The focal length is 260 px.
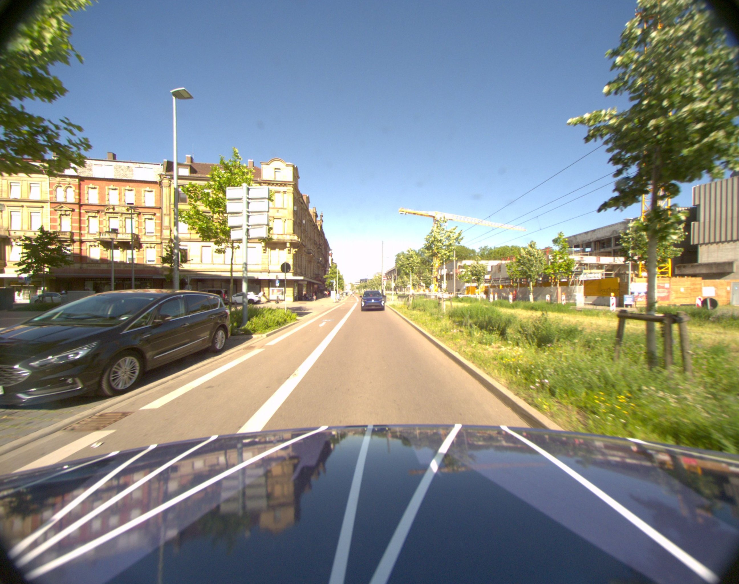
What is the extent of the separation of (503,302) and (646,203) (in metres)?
37.0

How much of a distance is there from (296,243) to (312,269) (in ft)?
60.7

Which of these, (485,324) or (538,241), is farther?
(538,241)

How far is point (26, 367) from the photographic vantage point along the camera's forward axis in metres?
3.35

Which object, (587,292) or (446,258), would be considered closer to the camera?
(446,258)

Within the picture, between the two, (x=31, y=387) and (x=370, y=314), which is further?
(x=370, y=314)

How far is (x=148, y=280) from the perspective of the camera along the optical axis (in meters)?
32.8

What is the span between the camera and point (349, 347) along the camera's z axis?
7.81m

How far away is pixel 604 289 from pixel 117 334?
1536 inches

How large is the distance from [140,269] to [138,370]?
125 feet

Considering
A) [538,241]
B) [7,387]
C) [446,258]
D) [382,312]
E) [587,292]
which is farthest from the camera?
[587,292]

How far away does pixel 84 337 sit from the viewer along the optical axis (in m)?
4.01

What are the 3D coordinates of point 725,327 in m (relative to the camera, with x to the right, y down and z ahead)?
(13.09, 1.21, 9.58)

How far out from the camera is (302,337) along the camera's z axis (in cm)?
974

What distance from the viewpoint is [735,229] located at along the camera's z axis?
36.0 m

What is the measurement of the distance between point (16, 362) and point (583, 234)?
82175mm

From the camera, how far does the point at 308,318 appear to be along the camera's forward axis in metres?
16.4

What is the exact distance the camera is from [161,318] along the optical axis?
5623 millimetres

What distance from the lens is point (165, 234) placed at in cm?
3306

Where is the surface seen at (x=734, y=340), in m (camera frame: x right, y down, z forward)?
(11.84, 1.47, 8.45)

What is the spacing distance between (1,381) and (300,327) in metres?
9.36

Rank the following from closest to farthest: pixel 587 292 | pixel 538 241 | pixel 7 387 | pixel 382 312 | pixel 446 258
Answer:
1. pixel 7 387
2. pixel 446 258
3. pixel 382 312
4. pixel 538 241
5. pixel 587 292

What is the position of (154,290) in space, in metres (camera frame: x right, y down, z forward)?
(-27.39, -0.60, 32.87)
